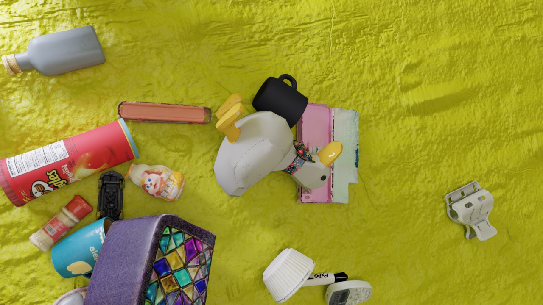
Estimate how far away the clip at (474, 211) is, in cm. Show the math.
Edges: (471, 182), (470, 239)
Real span ≈ 15.1 cm
Span in pixels = √((471 - 470)² + (239 - 182)²) = 57 px
Focal length ≈ 390 px
Distance from the camera = focal length × real span / span in pixels = 390 × 15.1 / 57 = 103.3 cm
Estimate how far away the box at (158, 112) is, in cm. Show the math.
Edges: (117, 111), (211, 114)
Real span ≈ 18.8 cm
Span in pixels = √((211 - 117)² + (114 - 111)²) = 94 px
Distance from the camera = focal length × real span / span in pixels = 390 × 18.8 / 94 = 78.0 cm
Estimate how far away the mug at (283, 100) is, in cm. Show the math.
Edges: (260, 87), (305, 110)
Real span ≈ 11.0 cm
Span in pixels = √((305 - 260)² + (110 - 87)²) = 51 px
Distance from the camera = focal length × real span / span in pixels = 390 × 11.0 / 51 = 84.1 cm
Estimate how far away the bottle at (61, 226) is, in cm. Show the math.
Edges: (35, 246), (86, 200)
Real span ≈ 12.3 cm
Span in pixels = √((86 - 35)² + (246 - 200)²) = 69 px
Distance from the camera = focal length × real span / span in pixels = 390 × 12.3 / 69 = 69.5 cm
